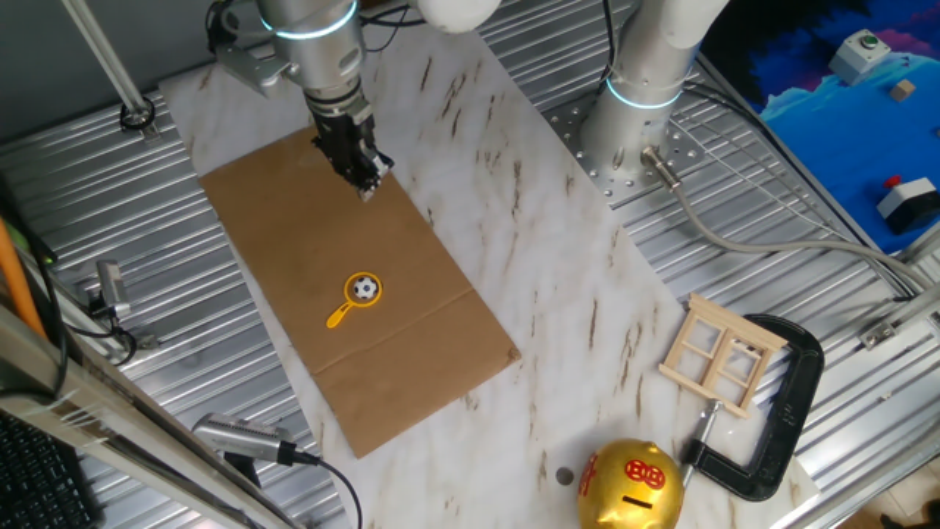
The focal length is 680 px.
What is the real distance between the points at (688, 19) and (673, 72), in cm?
11.1
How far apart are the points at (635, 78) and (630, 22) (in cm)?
8.4
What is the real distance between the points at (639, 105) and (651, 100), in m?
0.020
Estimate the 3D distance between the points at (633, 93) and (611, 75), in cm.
4.9
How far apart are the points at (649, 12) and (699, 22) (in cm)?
6.9
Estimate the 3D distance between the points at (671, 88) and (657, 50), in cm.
9.3
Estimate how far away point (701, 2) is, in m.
0.888
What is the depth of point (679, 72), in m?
1.019
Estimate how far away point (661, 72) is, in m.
1.009
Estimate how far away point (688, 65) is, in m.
1.019
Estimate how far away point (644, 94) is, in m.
1.053
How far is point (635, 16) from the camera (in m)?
0.975
